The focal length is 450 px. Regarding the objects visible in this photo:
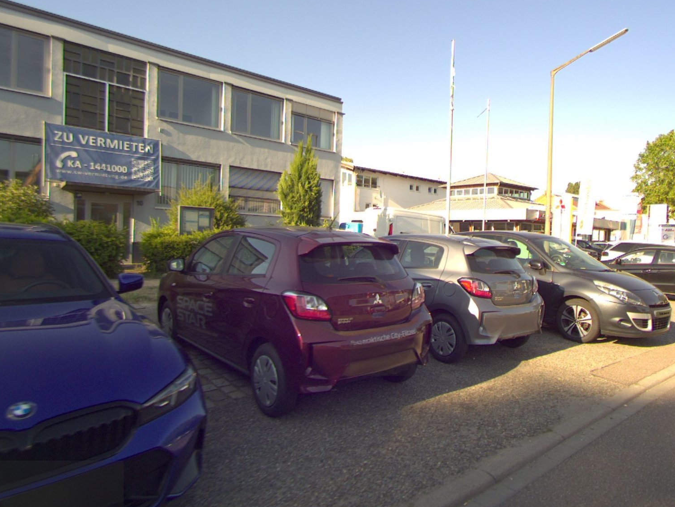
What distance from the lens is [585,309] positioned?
664 centimetres

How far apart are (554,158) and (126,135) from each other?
16257mm

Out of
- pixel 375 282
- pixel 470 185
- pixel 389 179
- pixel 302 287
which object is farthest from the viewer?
pixel 389 179

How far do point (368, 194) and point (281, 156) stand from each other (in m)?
26.3

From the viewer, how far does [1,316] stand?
8.27ft

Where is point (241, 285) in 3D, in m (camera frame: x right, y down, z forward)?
(-0.85, 0.27, 4.03)

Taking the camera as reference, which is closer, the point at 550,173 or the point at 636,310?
the point at 636,310

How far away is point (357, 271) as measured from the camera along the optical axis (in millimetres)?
3944

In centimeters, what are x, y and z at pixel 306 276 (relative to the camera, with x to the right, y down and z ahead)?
(-24, 17, 353)

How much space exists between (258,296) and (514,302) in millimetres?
3181

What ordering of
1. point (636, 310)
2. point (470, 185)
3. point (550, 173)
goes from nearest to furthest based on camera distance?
point (636, 310), point (550, 173), point (470, 185)

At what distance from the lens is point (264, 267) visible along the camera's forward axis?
153 inches

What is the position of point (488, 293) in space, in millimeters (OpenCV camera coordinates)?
(1775, 454, 5158)

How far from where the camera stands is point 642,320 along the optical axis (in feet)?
20.4

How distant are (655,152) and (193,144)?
5463 centimetres

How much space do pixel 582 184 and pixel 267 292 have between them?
99.2 feet

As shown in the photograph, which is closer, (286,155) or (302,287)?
(302,287)

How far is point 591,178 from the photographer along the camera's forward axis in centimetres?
2792

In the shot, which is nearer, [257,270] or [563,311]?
[257,270]

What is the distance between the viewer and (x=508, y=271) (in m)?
5.34

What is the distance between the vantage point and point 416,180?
49.6 m

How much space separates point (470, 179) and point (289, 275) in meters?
41.1

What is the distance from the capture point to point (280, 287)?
358 cm
